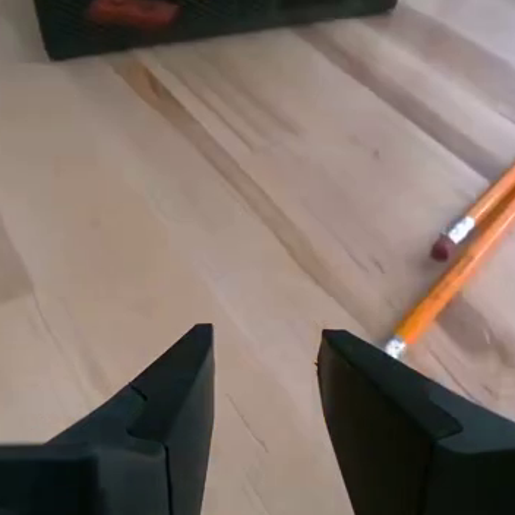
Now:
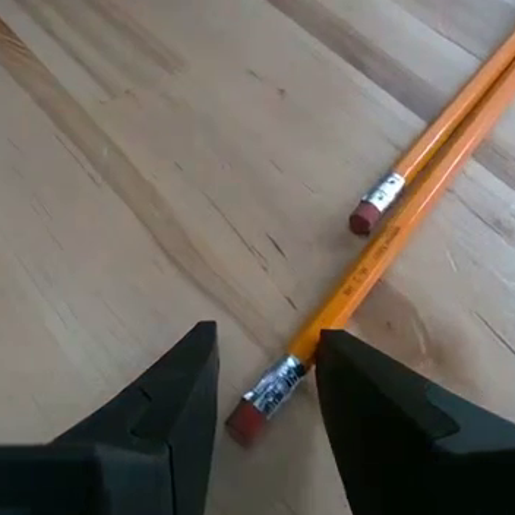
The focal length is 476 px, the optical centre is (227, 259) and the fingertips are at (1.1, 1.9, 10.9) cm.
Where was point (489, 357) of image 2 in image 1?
out of view
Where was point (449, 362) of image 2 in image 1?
[510, 357]
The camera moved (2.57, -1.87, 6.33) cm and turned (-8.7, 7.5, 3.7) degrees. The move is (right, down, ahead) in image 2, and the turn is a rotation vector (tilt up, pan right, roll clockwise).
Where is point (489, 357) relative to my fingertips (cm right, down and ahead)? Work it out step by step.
Match in image 1: out of view, so can't triangulate
Depth by eye: about 9.4 cm
Right of the camera = (x - centre x) * depth / focal length = (489 - 227) * 9.4 / 476 = 5.2 cm
Down from the camera = (y - centre y) * depth / focal length = (357 - 259) * 9.4 / 476 = 1.9 cm
From the fingertips = (right, down, depth) - fingertips = (5.2, 1.9, 9.4) - (1.1, 1.9, 10.9) = (4.1, 0.0, -1.5) cm
Would the fingertips close on that exact spot? maybe
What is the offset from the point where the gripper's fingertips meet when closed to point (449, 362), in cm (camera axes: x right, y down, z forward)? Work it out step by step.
Match in image 1: (510, 357)
Lens distortion: small
Without the rotation = (510, 357) rotated by (8.7, -7.5, -3.7) degrees = (431, 265)
Shift in y = 265 - 362 = -97 px
Pixels from centre = 265 - 259 = 6 px
Depth = (focal length * move down - pixels from centre * move ahead) / shift = (476 * (-1.87) - 6 * 6.33) / (-97) = (-890.12 - 37.98) / (-97) = -928.1 / (-97) = 9.6 cm
Right of the camera = (x - centre x) * depth / focal length = (449 - 227) * 9.6 / 476 = 4.5 cm
Down from the camera = (y - centre y) * depth / focal length = (362 - 259) * 9.6 / 476 = 2.1 cm
From the fingertips = (right, down, depth) - fingertips = (4.5, 2.1, 9.6) - (1.1, 1.9, 10.9) = (3.4, 0.2, -1.3) cm
Would the fingertips close on that exact spot? maybe
